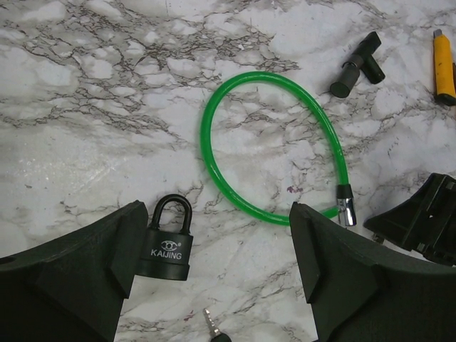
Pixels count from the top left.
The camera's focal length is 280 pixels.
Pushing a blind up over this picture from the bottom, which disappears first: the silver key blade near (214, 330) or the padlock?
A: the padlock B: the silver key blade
B: the silver key blade
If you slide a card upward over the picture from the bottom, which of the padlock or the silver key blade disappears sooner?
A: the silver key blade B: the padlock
A: the silver key blade
